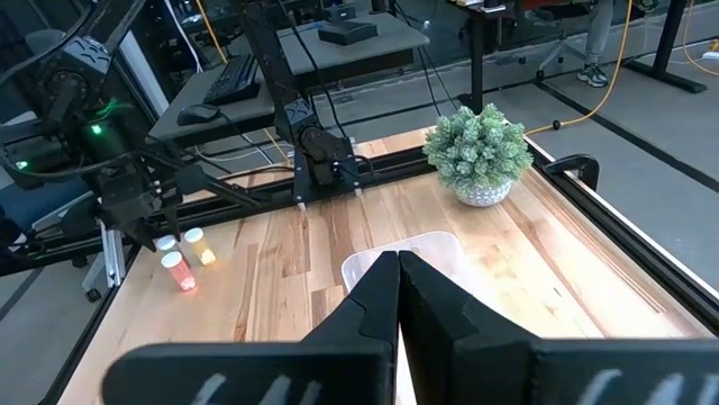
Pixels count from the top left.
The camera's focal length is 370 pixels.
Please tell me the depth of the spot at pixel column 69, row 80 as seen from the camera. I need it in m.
0.39

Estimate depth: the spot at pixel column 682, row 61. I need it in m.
2.87

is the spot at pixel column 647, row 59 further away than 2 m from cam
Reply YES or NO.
YES

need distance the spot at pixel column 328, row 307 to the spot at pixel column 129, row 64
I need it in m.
3.21

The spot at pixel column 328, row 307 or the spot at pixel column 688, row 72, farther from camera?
spot at pixel column 688, row 72

